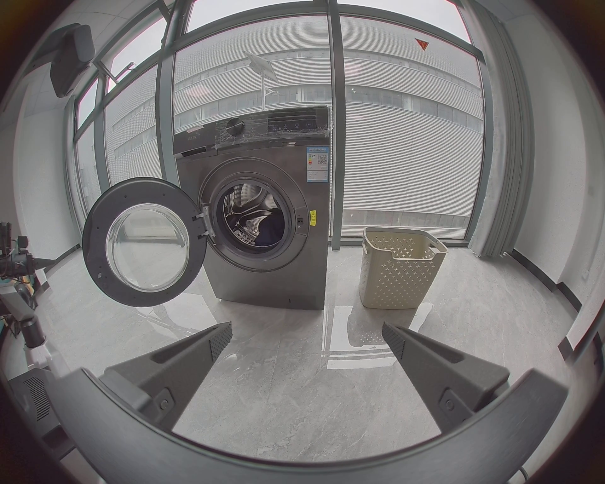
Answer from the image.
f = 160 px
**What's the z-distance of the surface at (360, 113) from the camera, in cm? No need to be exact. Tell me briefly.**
The range from the camera to the surface at (360, 113) is 92 cm.

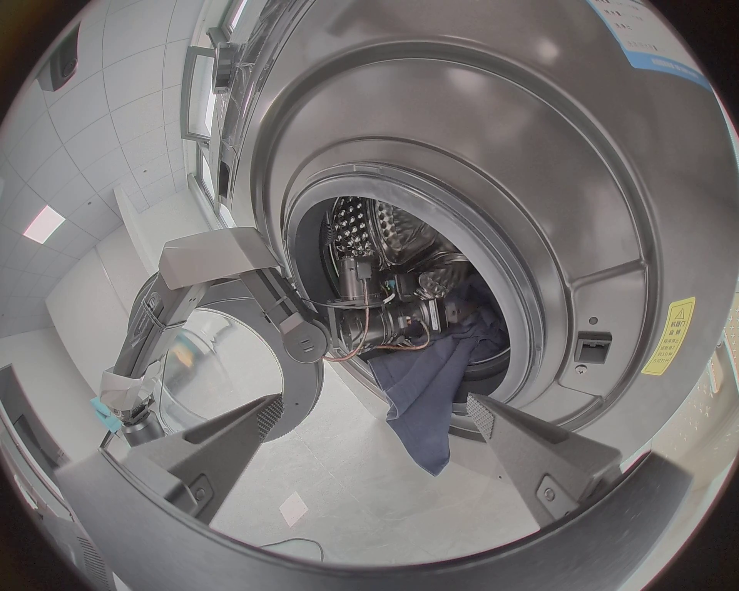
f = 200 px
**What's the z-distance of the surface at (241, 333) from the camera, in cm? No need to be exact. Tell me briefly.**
The range from the camera to the surface at (241, 333) is 32 cm.

